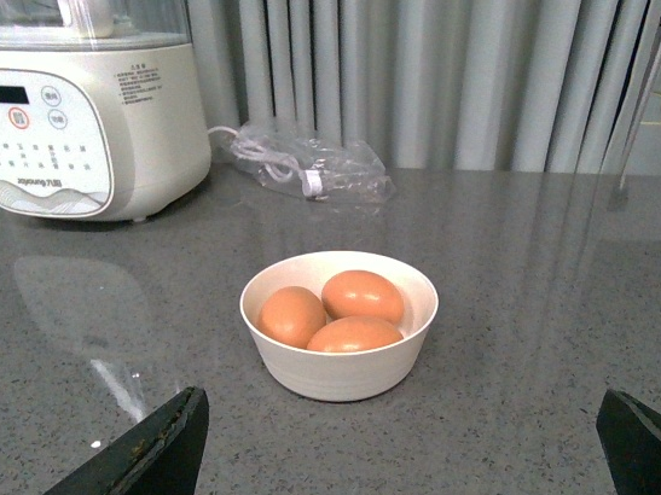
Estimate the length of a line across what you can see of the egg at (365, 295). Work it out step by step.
Actual size ~ 5.4 cm
Opposite edges: (321, 292), (402, 299)
Size in pixels = sqrt((402 - 321)**2 + (299 - 292)**2) = 81 px
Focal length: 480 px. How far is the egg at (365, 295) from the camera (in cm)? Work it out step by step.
Depth = focal length * actual size / size in pixels = 480 * 5.4 / 81 = 32.0 cm
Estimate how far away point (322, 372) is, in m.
0.253
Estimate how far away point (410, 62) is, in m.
0.639
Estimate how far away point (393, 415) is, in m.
0.271
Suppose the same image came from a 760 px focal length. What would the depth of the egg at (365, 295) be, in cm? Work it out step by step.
Depth = focal length * actual size / size in pixels = 760 * 5.4 / 81 = 50.7 cm
